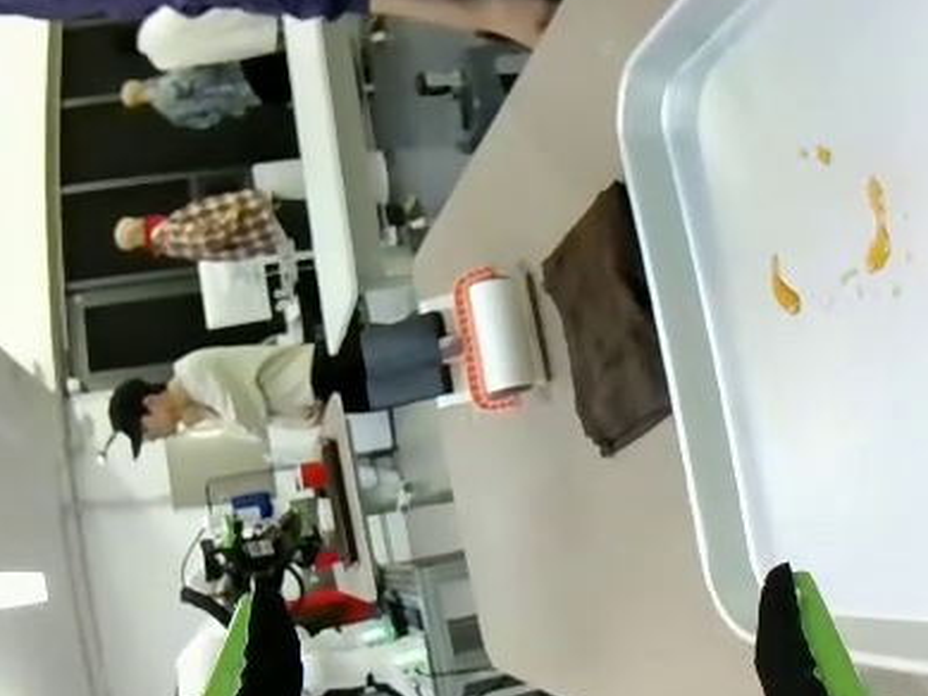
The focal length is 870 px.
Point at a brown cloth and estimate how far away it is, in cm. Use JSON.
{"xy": [595, 270], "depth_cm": 65.2}
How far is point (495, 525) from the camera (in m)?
1.052
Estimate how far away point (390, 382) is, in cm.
84.1
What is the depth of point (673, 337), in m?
0.518
